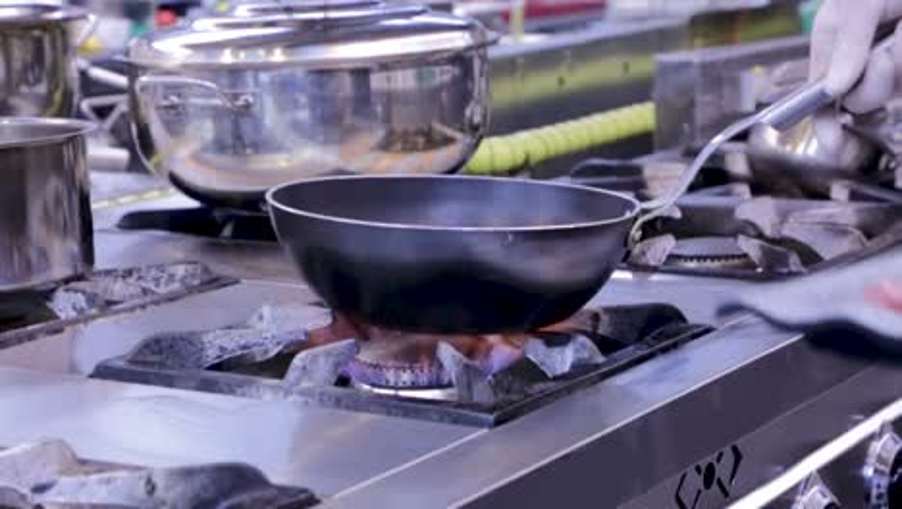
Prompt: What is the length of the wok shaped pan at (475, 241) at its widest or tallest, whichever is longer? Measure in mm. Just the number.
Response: 468

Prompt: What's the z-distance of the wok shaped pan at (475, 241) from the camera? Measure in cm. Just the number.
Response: 168.1

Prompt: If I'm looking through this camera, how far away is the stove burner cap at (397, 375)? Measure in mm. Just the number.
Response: 1704

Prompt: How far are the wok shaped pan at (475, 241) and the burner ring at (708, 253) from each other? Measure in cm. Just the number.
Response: 46.4

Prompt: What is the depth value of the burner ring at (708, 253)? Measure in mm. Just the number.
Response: 2092

